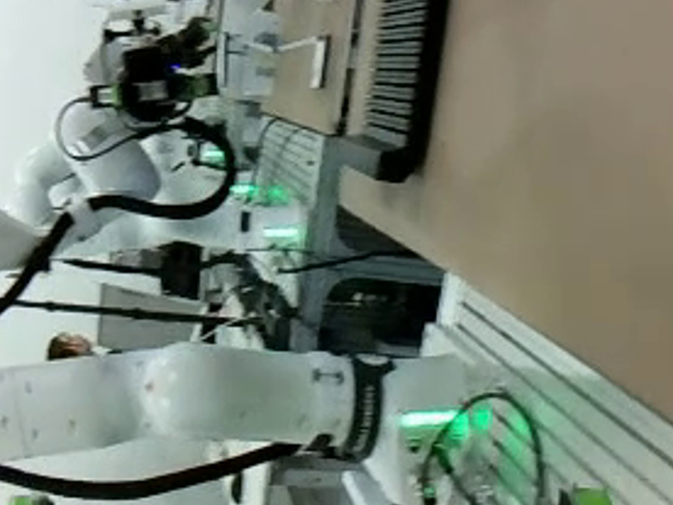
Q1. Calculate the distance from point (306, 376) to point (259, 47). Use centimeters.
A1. 232.5 centimeters

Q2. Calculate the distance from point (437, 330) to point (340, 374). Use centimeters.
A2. 19.6 centimeters

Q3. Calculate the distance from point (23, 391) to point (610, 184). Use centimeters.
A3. 67.8 centimeters

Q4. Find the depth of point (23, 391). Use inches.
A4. 36.3 inches

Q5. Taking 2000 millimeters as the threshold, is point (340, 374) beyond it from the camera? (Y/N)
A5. N

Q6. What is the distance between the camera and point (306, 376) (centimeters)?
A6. 100.6 centimeters

